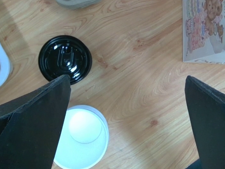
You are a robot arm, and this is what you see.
Operator: Compute the lateral displacement of the loose black lid located at x=65, y=59 from the center of the fingertips. Measure in metres. Answer in JSON. Use signs: + is right.
Robot: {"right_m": -0.113}
Operator: fingertips to the loose black lid located at x=65, y=59, forward component along the tool axis only in metres? Answer in JSON.
Robot: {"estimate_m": 0.149}
